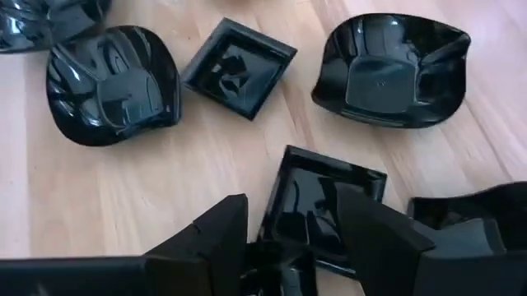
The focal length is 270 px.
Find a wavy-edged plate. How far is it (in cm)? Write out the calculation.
Location: (391, 70)
Opposite edges: (323, 52), (465, 88)
Span in the image = √((465 − 323)² + (88 − 52)²) = 146 px
Physical span ≈ 8.9 cm
Distance from the camera = focal length × physical span ÷ span in the image = 270 × 8.9 ÷ 146 = 16.5 cm
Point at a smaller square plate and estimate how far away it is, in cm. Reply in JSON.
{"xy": [239, 67], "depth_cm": 18.7}
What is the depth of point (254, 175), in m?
0.174
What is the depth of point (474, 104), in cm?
18.1
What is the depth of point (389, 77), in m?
0.162
